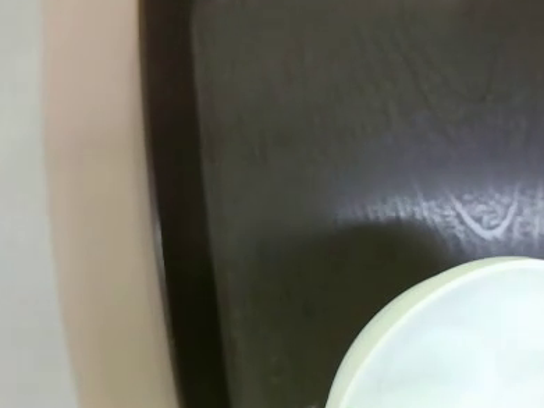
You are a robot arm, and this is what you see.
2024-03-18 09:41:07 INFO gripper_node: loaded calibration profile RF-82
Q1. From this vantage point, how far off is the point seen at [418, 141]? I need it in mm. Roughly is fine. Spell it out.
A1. Two hundred thirty-six millimetres.

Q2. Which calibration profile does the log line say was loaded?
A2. The log line says calibration profile RF-82 was loaded.

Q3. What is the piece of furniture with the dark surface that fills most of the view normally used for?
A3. It is normally used for putting things on, such as dishes at a meal.

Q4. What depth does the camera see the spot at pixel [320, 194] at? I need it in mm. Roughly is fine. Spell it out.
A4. Two hundred thirty-five millimetres.

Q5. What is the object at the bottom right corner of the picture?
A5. A round white dish, like a bowl

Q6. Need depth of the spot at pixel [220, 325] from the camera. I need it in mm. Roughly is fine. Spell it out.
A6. Two hundred forty millimetres.

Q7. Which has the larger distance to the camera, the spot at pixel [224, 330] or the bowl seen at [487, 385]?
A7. The spot at pixel [224, 330].

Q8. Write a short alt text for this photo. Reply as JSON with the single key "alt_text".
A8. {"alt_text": "A round white dish, partly in view, on a dark brown wood-grain surface"}

